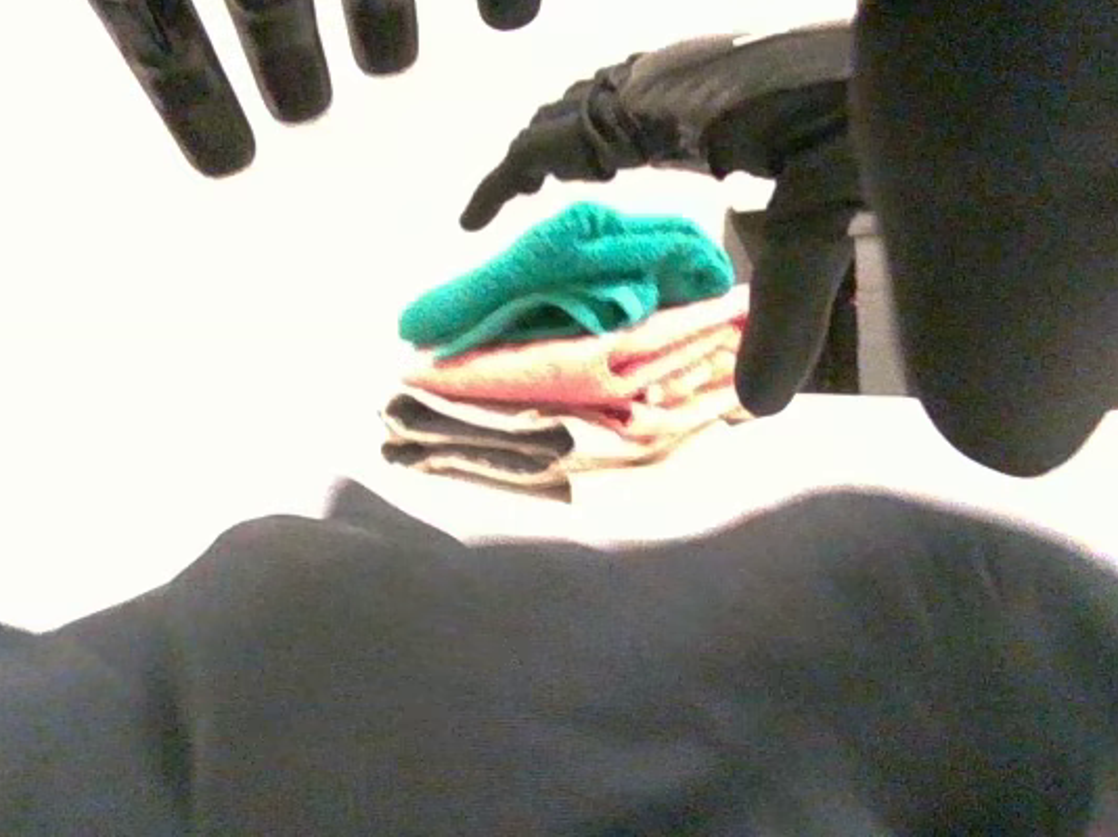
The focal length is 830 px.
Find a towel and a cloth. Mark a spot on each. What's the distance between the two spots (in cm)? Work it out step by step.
Towel: pixel (589, 270), depth ≈ 48.8 cm
Cloth: pixel (654, 360), depth ≈ 50.5 cm
Difference across the image ≈ 6.8 cm
Depth difference = 50.5 - 48.8 = 1.7 cm
Total distance = sqrt(difference across the image^2 + depth difference^2) = sqrt(6.8^2 + 1.7^2) = 7.0 cm
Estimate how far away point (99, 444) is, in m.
0.67
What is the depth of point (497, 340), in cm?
53.7
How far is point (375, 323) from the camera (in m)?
0.92
